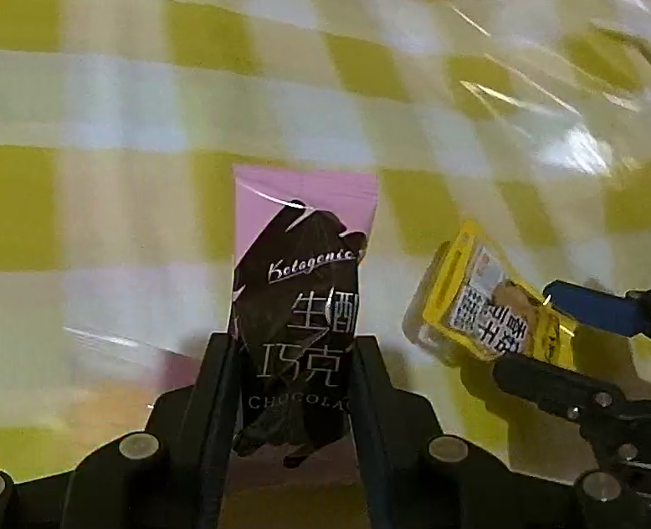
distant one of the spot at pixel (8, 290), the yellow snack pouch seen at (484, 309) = The yellow snack pouch seen at (484, 309)
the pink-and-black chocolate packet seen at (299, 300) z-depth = 11.7 cm
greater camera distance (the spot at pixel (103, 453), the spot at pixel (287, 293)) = The spot at pixel (287, 293)
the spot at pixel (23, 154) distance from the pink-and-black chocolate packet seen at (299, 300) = 14.1 cm
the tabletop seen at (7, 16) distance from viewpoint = 19.7 cm
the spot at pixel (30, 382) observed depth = 15.0 cm
